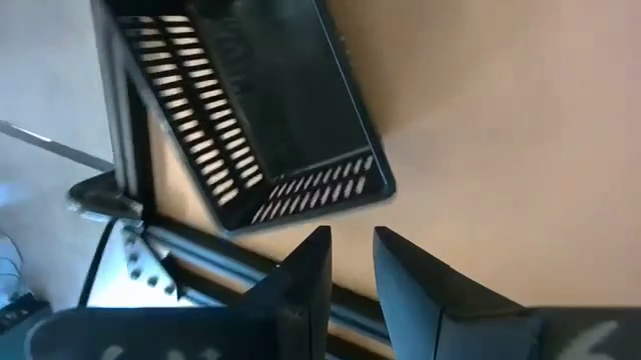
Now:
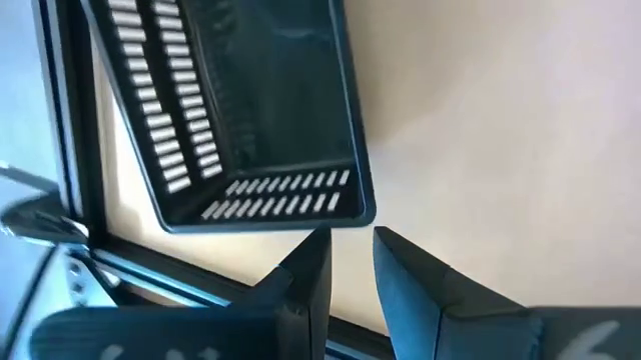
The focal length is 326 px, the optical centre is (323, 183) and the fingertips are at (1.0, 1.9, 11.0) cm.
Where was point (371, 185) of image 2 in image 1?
[389, 168]
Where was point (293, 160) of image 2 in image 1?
[323, 157]
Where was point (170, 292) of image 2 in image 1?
[214, 266]
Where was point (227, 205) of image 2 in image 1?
[271, 206]
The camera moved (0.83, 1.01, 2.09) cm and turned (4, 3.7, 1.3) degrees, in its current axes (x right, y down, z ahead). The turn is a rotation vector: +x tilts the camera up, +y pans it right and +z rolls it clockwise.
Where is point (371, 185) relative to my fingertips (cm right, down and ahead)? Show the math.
Match in image 1: (389, 168)
Lens distortion: small
Without the rotation = (389, 168) rotated by (-4, -3.7, -1.3) degrees = (367, 190)
Disparity in y = 190 - 185 = 5 px, too small to triangulate
Depth by eye ≈ 14.9 cm
Right of the camera = (x - centre x) × depth / focal length = (371 - 323) × 14.9 / 326 = 2.2 cm
Down from the camera = (y - centre y) × depth / focal length = (185 - 183) × 14.9 / 326 = 0.1 cm
Offset = (right, down, depth) - fingertips = (2.2, 0.1, 14.9) - (1.0, 1.9, 11.0) = (1.2, -1.8, 3.9) cm
Is that point where the fingertips would close? no
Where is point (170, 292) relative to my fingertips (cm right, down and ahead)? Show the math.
Match in image 1: (214, 266)
Lens distortion: small
Without the rotation = (214, 266) rotated by (-4, -3.7, -1.3) degrees = (190, 296)
Disparity in x = 190 - 170 = 20 px
Pixels from centre = 190 - 323 = -133 px
Depth = (focal length × move right - pixels from centre × move ahead) / disparity = (326 × 0.83 - (-133) × 2.09) / 20 = (270.58 - (-277.97)) / 20 = 548.55 / 20 = 27.4 cm
Right of the camera ≈ -13.0 cm
Down from the camera ≈ 9.3 cm
Offset = (right, down, depth) - fingertips = (-13.0, 9.3, 27.4) - (1.0, 1.9, 11.0) = (-14.0, 7.4, 16.4) cm
Is that point where the fingertips would close? no
